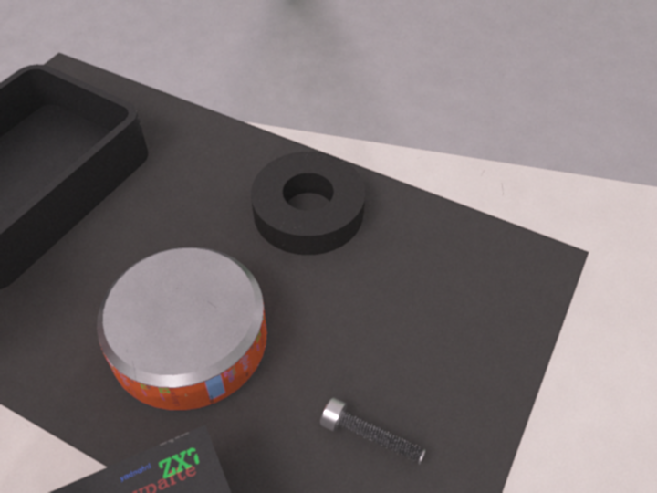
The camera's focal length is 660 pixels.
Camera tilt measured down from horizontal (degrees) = 52
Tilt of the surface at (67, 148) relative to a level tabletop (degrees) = 0
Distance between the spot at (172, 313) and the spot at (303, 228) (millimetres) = 96
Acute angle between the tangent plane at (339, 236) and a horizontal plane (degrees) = 90
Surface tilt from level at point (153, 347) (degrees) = 0
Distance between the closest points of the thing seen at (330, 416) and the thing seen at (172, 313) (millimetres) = 44
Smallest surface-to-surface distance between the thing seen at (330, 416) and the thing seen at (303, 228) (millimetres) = 99
